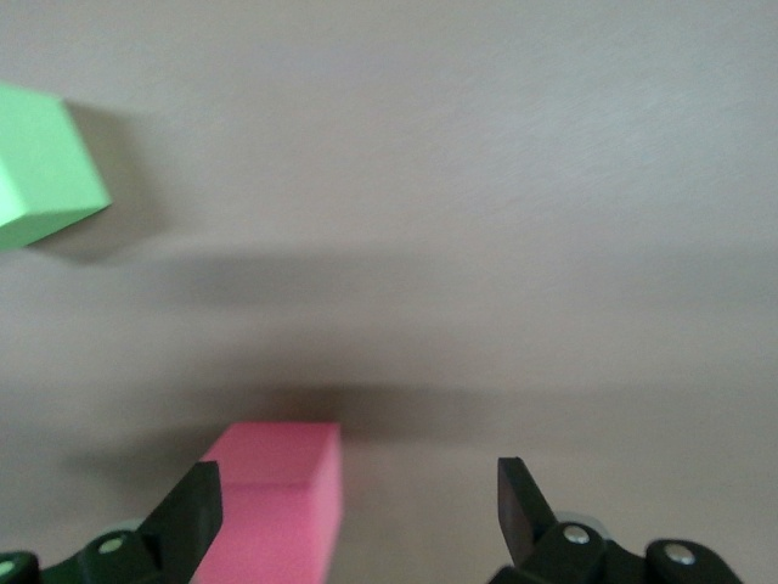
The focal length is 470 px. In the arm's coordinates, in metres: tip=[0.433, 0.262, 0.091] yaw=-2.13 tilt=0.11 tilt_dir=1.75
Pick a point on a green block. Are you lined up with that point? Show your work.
Green block: at (52, 187)
Going straight down, the gripper lands at: (384, 369)
Gap right in the picture ≈ -0.148 m
Gap up in the picture ≈ 0.099 m
Picture right, in the arm's axes = (cos(yaw), sin(yaw)) = (cos(-2.13), sin(-2.13)) = (-0.531, -0.848)
Picture up, in the arm's axes = (-sin(yaw), cos(yaw)) = (0.848, -0.531)
Move = gap right × picture right + gap up × picture up = -0.148 × (-0.531, -0.848) + 0.099 × (0.848, -0.531) = (0.163, 0.073) m
Target = tip + move = (0.433, 0.262) + (0.163, 0.073) = (0.596, 0.335) m
Distance to move = √(0.163² + 0.073²) = 0.179 m
Lined up (within 0.02 m)? 0.179 ≥ 0.02, so no
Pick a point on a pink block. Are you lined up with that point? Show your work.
Pink block: at (282, 492)
Going straight down, the gripper lands at: (384, 369)
Gap right in the picture ≈ -0.041 m
Gap up in the picture ≈ -0.038 m
Picture right, in the arm's axes = (cos(yaw), sin(yaw)) = (cos(-2.13), sin(-2.13)) = (-0.531, -0.848)
Picture up, in the arm's axes = (-sin(yaw), cos(yaw)) = (0.848, -0.531)
Move = gap right × picture right + gap up × picture up = -0.041 × (-0.531, -0.848) + (-0.038) × (0.848, -0.531) = (-0.010, 0.055) m
Target = tip + move = (0.433, 0.262) + (-0.010, 0.055) = (0.423, 0.317) m
Distance to move = √((-0.010)² + 0.055²) = 0.056 m
Lined up (within 0.02 m)? 0.056 ≥ 0.02, so no
